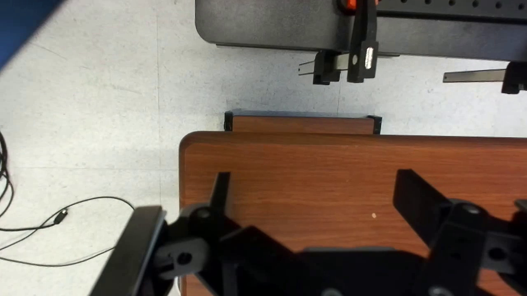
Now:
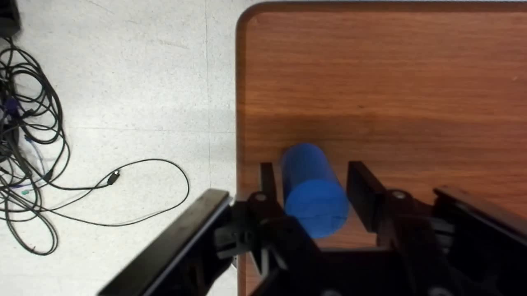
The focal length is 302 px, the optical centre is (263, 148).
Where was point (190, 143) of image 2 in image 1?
[142, 181]
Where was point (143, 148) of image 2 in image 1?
[93, 186]
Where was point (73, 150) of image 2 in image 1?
[17, 190]
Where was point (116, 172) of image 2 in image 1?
[64, 210]
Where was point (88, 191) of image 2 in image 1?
[32, 232]
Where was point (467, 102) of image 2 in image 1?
[322, 194]
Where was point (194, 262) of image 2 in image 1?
on the gripper
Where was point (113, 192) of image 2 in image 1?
[60, 231]
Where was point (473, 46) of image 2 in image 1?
[322, 163]
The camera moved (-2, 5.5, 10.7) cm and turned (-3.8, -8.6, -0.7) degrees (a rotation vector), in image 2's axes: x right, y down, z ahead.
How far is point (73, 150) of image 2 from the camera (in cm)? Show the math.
In image 1: (17, 190)
Lens distortion: small
Corrected for the turn = (17, 190) rotated by (3.8, 8.6, 0.7) degrees = (86, 164)
Parallax in y = 164 − 150 = 14 px
Pixels from centre = 164 − 148 = 16 px
Depth = (focal length × move down − pixels from centre × move ahead) / parallax = (302 × 5.5 − 16 × 10.7) / 14 = (1661 − 171.2) / 14 = 1489.8 / 14 = 106.4 cm
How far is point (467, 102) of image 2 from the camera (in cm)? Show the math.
In image 1: (322, 194)
Lens distortion: small
Corrected for the turn = (322, 194) rotated by (3.8, 8.6, 0.7) degrees = (370, 176)
Parallax in x = 370 − 467 = -97 px
Pixels from centre = 370 − 263 = 107 px
Depth = (focal length × move right − pixels from centre × move ahead) / parallax = (302 × (-2) − 107 × 10.7) / (-97) = (-604 − 1144.9) / (-97) = -1748.9 / (-97) = 18.0 cm
